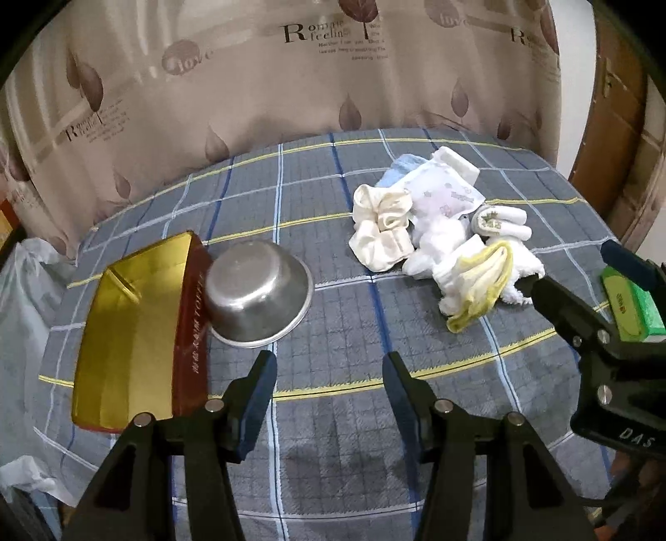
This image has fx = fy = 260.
### Which is nearer in depth, the spot at (336, 130) or the spot at (228, 403)?
spot at (228, 403)

### Which is nearer in depth, the spot at (396, 445) or the spot at (535, 232)?
spot at (396, 445)

### Which is nearer in depth, the spot at (165, 291) or the spot at (157, 341)?
spot at (157, 341)

